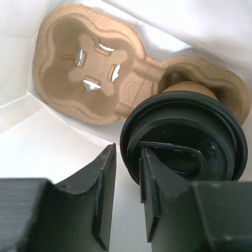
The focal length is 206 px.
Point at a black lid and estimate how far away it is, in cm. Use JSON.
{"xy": [183, 132], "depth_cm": 13.5}
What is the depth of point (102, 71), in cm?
21.9
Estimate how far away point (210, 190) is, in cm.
3.4
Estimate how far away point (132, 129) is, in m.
0.15
